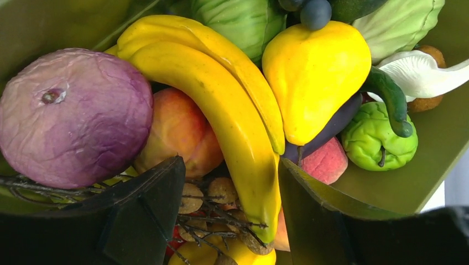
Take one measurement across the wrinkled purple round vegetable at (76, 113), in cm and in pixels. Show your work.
True size ≈ 7.1 cm
Endpoints: (76, 48), (76, 187)
Size in pixels = 187 - 48 = 139 px
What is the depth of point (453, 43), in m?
0.235
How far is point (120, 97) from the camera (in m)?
0.117
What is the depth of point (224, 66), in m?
0.147
